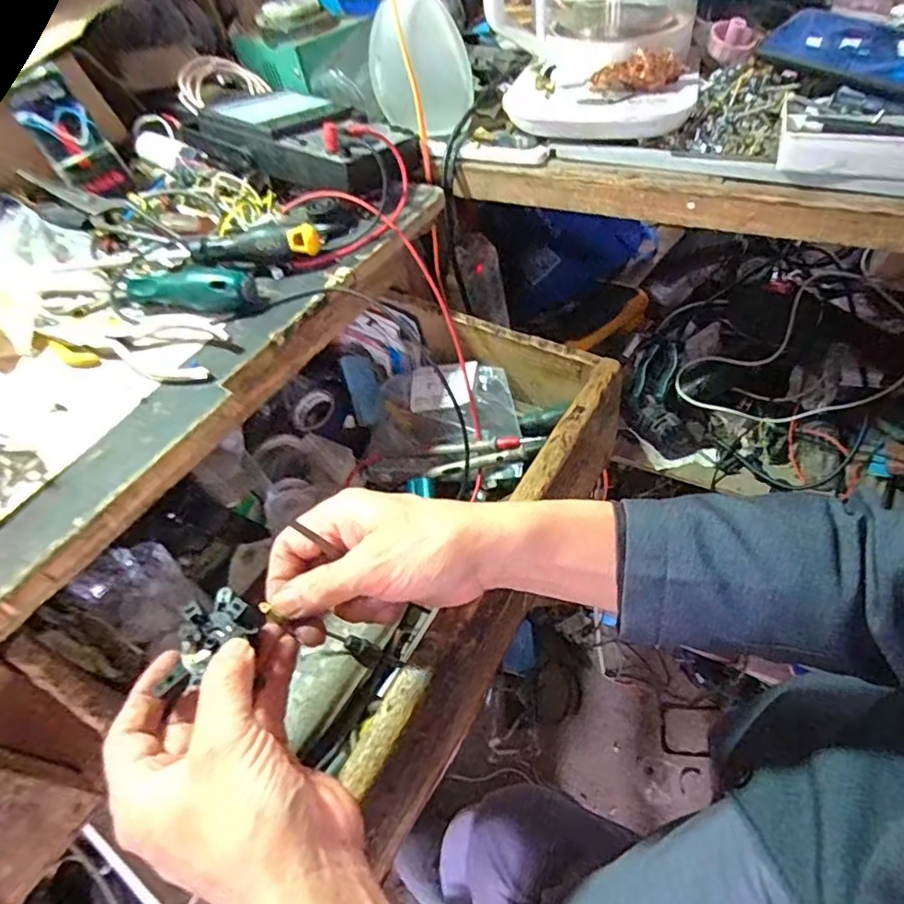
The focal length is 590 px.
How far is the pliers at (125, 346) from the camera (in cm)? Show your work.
Opposite edges: (36, 334), (239, 347)
Actual size across the view ~ 14.5 cm
Apparent size = sqrt((239 - 36)**2 + (347 - 334)**2) = 203 px
Depth = focal length * actual size / apparent size = 590 * 14.5 / 203 = 42.1 cm
